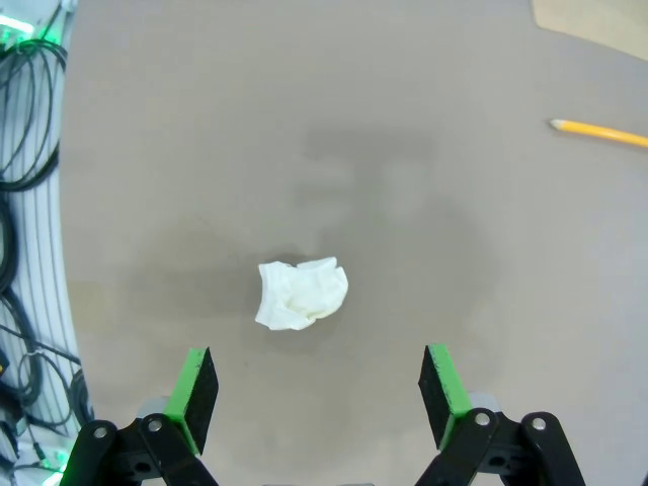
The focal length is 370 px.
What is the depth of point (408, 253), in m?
0.232
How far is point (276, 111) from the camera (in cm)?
22.4
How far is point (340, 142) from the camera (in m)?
0.225
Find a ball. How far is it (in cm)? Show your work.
Position in the image: (303, 294)
Endpoints: (262, 297), (347, 291)
Span in pixels = sqrt((347 - 262)^2 + (297 - 291)^2) = 85 px
Real span ≈ 5.2 cm
Depth = focal length * real span / span in pixels = 370 * 5.2 / 85 = 22.6 cm
